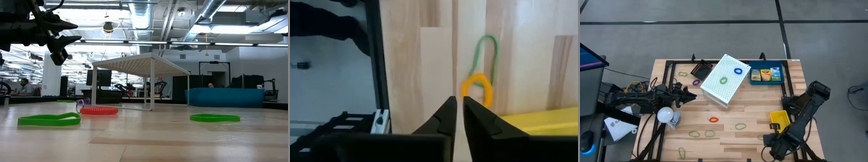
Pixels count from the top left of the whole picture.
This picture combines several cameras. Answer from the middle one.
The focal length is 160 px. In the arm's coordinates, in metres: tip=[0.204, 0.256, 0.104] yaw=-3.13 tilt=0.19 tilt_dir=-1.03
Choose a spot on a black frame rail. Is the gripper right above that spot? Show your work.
Black frame rail: pixel (377, 60)
Where the gripper would land: (460, 72)
Gap right in the image: about -0.122 m
Gap up in the image: about 0.016 m
Image right, in the arm's axes = (cos(yaw), sin(yaw)) = (cos(-3.13), sin(-3.13)) = (-1.000, -0.012)
Image up, in the arm's axes = (-sin(yaw), cos(yaw)) = (0.012, -1.000)
Move = gap right * image right + gap up * image up = -0.122 * (-1.000, -0.012) + 0.016 * (0.012, -1.000) = (0.122, -0.015) m
New position = tip + move = (0.204, 0.256) + (0.122, -0.015) = (0.326, 0.241) m
Distance to move = sqrt(0.122^2 + (-0.015)^2) = 0.123 m
Lined up (within 0.02 m)? 0.123 >= 0.02, so no
